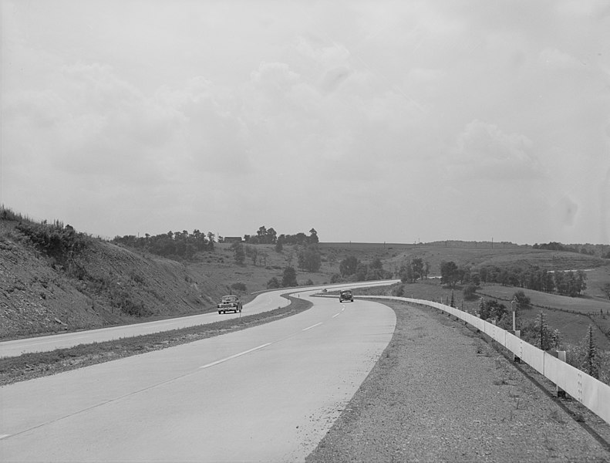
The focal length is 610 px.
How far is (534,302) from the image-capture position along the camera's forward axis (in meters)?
56.8

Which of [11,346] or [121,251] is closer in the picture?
[11,346]

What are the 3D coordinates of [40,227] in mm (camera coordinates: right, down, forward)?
(-18059, -290, 41562)

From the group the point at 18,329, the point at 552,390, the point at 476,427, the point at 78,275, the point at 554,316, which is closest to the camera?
the point at 476,427

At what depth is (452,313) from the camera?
1400 inches

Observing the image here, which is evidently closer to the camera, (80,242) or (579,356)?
(579,356)

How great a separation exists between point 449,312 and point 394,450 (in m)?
31.1

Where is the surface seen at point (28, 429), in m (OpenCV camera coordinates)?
(-3.81, 2.72, 8.38)

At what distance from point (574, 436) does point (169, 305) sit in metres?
49.2

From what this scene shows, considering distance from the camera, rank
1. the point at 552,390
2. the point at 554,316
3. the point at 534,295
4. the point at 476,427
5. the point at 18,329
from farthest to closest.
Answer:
the point at 534,295
the point at 554,316
the point at 18,329
the point at 552,390
the point at 476,427

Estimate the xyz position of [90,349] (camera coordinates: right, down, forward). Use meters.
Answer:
(-6.86, 3.76, 19.47)

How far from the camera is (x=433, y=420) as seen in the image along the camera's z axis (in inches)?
341

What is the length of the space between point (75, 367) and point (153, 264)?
4588 centimetres

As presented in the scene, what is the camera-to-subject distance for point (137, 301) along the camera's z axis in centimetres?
4653

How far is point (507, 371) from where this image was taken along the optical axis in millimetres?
13930

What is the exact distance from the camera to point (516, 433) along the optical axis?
7.90 meters

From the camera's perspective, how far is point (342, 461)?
21.7 ft

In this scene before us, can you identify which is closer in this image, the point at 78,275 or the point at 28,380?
the point at 28,380

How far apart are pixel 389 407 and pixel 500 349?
9995 mm

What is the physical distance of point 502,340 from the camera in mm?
17922

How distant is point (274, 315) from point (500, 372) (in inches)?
1206

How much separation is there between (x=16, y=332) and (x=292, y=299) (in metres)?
51.8

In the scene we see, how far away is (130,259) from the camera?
5388 centimetres
